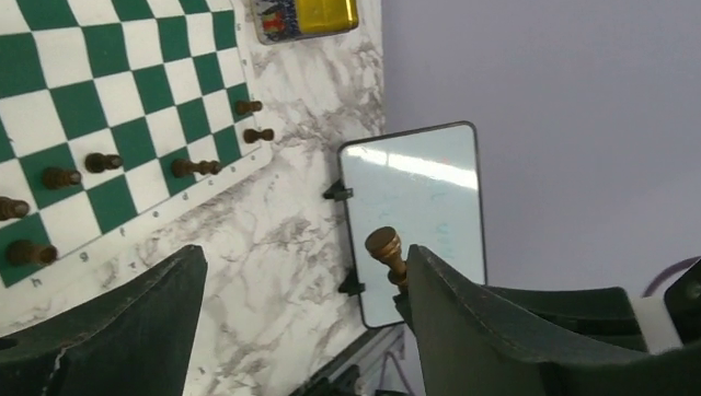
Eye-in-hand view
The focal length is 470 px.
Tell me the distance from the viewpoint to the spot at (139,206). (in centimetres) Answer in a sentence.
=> The range from the camera to the spot at (139,206) is 37.9 centimetres.
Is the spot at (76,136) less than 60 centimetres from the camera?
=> Yes
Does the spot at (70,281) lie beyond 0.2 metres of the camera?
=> Yes
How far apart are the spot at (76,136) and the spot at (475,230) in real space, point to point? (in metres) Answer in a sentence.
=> Between the spot at (76,136) and the spot at (475,230), the distance is 0.573 metres.
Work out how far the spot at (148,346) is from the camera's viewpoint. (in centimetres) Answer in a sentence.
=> The spot at (148,346) lies at roughly 9.6 centimetres from the camera.
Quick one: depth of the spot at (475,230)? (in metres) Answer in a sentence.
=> The range from the camera to the spot at (475,230) is 0.739 metres.
